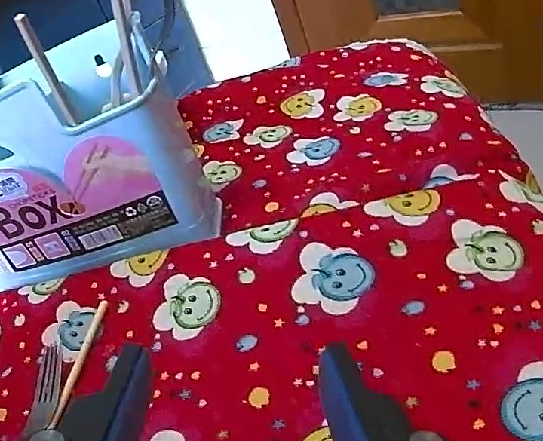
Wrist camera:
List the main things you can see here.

Pale blue holder, upright sticks, fork, thin wooden stick, red patterned cloth, gripper fingers, brown wooden panel

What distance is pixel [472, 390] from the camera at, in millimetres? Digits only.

148

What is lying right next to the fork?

A thin wooden stick, which looks like a chopstick, is lying next to the fork.

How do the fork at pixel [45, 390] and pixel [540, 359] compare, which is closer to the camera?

pixel [540, 359]

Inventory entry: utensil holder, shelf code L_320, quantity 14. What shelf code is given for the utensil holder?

The shelf code given is L_320.

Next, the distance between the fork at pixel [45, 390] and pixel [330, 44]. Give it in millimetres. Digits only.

1361

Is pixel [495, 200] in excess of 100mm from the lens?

yes

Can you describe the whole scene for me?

A table is covered with a bright red cloth printed with smiling flower faces in blue, green and yellow. A pale blue holder with sticks standing in it is at the left, and a fork and a thin wooden stick lie near the lower left corner. Dark gripper fingers reach in from the bottom edge, and part of a brown wooden door or cabinet shows in the background.

